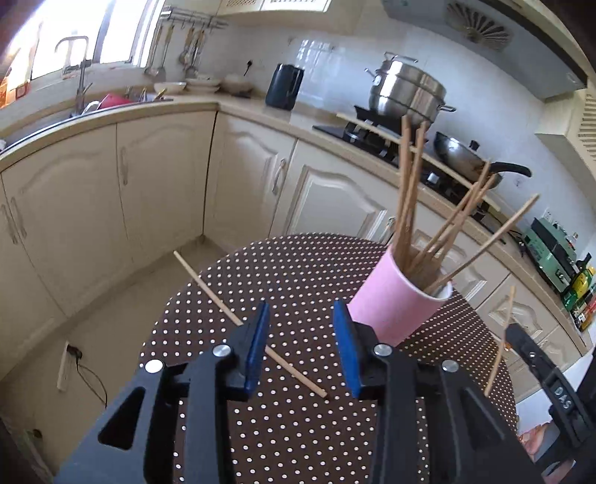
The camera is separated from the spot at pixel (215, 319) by 21.9 centimeters.
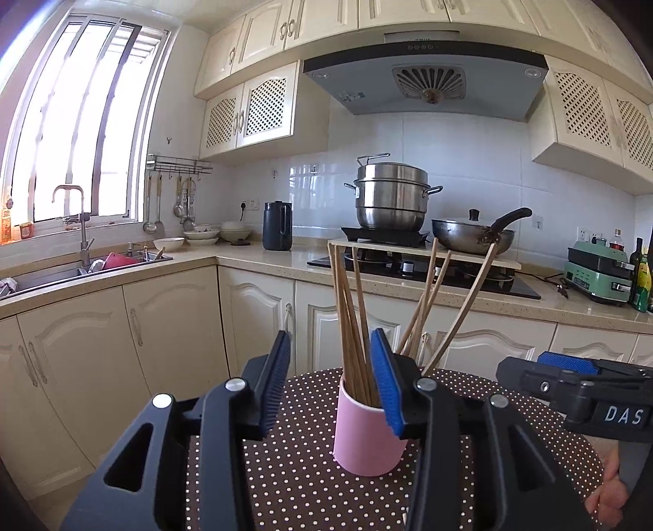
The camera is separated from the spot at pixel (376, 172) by 82.7 centimeters.
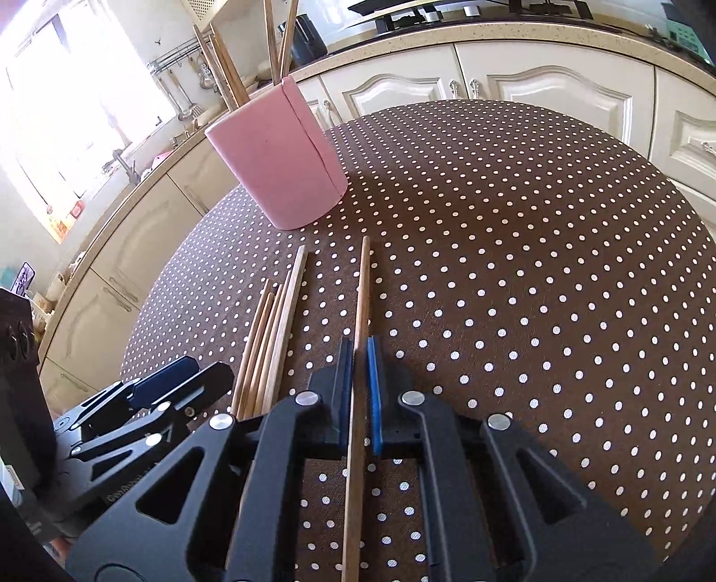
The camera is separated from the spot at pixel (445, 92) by 49.1 centimeters.
